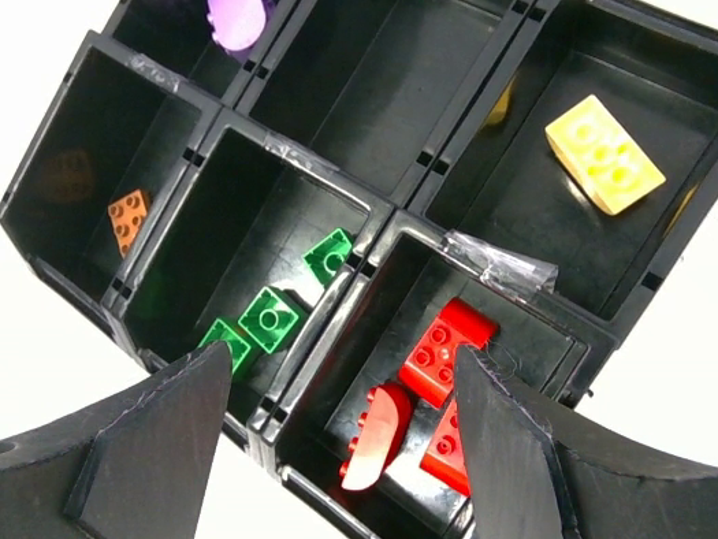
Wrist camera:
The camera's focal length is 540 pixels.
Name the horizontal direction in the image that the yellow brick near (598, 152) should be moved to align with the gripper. left
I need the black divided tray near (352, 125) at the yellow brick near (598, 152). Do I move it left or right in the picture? right
